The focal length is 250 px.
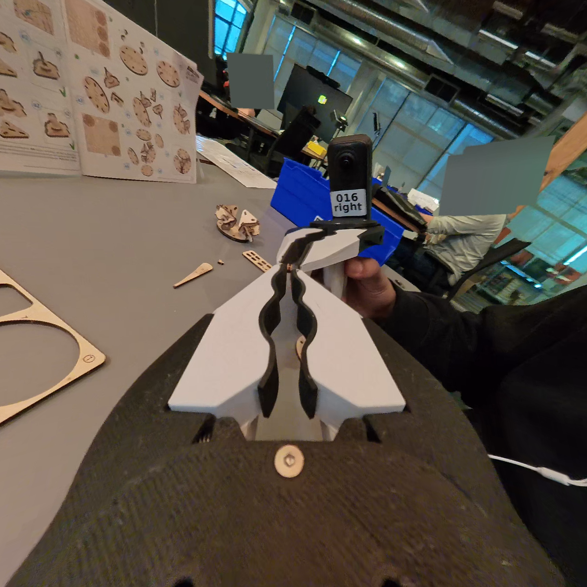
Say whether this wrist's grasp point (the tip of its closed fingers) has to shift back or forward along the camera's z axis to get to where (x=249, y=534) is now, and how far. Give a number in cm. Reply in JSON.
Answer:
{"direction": "back", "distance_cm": 11.2}

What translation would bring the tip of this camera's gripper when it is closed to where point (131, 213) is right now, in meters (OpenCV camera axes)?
(-0.184, -0.077, 0.128)

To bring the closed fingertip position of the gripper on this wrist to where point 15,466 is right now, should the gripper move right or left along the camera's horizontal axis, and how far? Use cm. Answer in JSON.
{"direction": "left", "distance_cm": 11.8}

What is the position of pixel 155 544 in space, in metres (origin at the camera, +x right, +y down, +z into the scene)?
(-0.022, 0.041, 0.040)

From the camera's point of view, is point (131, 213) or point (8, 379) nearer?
point (8, 379)

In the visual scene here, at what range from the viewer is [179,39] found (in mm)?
355

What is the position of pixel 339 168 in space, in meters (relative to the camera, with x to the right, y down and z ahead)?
(0.048, -0.131, 0.259)

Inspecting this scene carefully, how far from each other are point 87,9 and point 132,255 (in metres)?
0.25

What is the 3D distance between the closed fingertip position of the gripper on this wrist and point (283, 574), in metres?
0.13

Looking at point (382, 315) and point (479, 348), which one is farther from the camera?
point (479, 348)

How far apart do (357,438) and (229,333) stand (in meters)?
0.05

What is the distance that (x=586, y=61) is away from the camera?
106.33 inches

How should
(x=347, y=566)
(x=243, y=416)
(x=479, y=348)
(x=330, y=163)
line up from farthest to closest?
(x=479, y=348) > (x=330, y=163) > (x=243, y=416) > (x=347, y=566)

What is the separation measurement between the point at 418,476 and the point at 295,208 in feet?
1.76

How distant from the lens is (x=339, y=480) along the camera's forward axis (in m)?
0.05

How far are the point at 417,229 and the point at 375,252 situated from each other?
4.268 ft

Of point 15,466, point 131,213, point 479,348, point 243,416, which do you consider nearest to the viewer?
point 243,416

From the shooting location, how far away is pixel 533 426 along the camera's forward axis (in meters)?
0.21

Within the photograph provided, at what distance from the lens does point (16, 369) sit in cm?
12.8

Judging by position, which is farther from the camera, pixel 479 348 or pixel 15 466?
pixel 479 348

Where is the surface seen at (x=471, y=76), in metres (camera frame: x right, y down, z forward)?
(2.781, -3.377, 3.839)

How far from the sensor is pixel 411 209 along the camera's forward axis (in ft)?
5.16

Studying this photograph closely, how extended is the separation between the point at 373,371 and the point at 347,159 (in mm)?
240

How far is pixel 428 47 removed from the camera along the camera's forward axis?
3.81 metres

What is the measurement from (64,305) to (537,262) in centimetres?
655.2

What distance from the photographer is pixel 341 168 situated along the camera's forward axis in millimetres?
257

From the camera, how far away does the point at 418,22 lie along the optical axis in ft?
11.45
